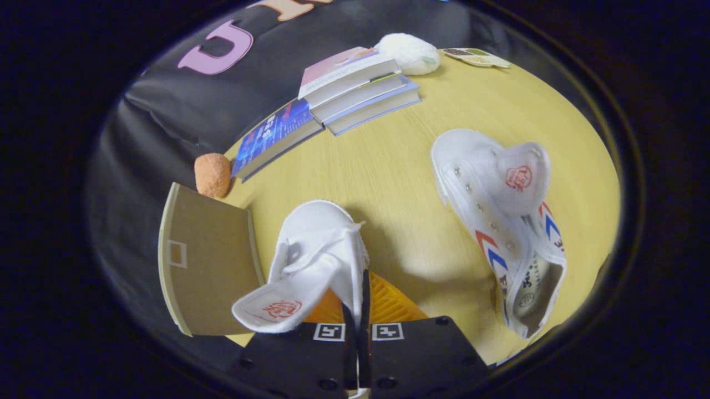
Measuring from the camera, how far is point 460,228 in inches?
6.68

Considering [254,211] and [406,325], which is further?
[254,211]

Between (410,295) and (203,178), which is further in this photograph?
(203,178)

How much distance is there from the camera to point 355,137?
26.5 cm

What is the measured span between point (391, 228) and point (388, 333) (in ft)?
0.48

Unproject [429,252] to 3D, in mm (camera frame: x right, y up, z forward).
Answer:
(73, -56, 175)

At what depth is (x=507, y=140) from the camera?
0.17m

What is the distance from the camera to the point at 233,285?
18.7 centimetres

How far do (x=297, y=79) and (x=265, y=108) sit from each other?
0.623ft

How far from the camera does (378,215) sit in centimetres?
21.0

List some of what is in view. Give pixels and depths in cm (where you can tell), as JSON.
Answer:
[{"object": "white fluffy ball", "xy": [410, 54]}, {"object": "flat card", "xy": [476, 56]}, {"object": "orange fuzzy ball", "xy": [212, 174], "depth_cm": 35.9}, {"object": "yellow table", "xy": [388, 177], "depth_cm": 22.1}, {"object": "white canvas shoe", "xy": [316, 244]}, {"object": "storage box", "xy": [208, 260], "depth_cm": 17.2}]

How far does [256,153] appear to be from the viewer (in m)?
0.32

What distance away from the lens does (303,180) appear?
0.28 metres

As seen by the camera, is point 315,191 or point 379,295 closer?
point 379,295

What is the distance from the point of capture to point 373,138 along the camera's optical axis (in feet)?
0.82

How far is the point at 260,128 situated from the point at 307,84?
0.710 ft

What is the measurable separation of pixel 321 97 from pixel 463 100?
8.99 inches

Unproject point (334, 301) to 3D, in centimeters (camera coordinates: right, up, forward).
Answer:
(-1.6, -7.1, 10.2)
